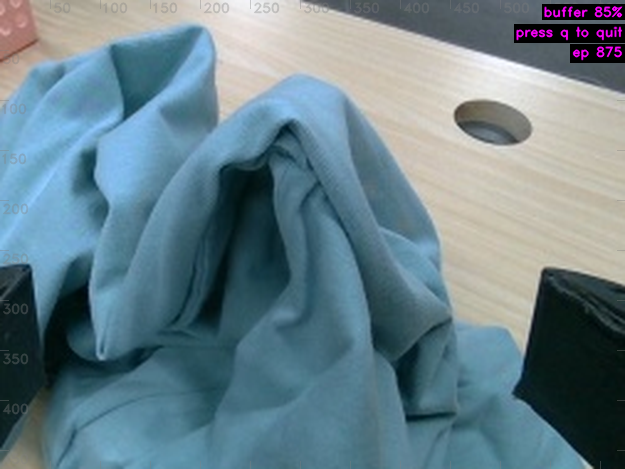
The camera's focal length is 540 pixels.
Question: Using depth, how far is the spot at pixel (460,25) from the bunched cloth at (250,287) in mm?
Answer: 1930 millimetres

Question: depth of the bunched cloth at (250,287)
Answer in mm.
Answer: 166 millimetres

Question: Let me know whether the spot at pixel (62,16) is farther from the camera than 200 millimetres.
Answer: yes

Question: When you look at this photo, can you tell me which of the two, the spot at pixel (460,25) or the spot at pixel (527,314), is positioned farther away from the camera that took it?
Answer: the spot at pixel (460,25)

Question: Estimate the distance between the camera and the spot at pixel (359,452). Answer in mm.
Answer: 118 millimetres

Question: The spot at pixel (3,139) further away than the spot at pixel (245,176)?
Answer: yes

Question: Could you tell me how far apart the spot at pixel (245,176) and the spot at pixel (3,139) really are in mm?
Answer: 118 millimetres

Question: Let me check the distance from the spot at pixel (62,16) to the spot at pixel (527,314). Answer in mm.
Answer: 411 millimetres

